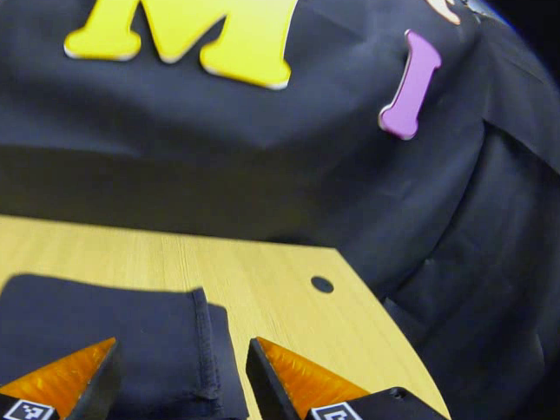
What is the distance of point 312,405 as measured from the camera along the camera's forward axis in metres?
0.071

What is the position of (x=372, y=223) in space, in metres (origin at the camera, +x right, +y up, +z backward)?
(0.200, -0.027, -0.571)

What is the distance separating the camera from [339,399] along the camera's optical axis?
0.075 meters

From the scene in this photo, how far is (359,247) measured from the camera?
592 mm

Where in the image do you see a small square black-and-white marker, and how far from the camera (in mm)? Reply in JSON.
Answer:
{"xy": [29, 414], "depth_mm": 30}

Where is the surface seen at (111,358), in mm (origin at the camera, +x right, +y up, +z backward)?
(-71, -77, -91)

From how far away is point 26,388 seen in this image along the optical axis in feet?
0.147

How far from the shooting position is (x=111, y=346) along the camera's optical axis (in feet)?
0.329

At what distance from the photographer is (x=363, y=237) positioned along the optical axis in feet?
1.907

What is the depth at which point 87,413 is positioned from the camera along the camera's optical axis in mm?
51

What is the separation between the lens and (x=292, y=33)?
0.975ft
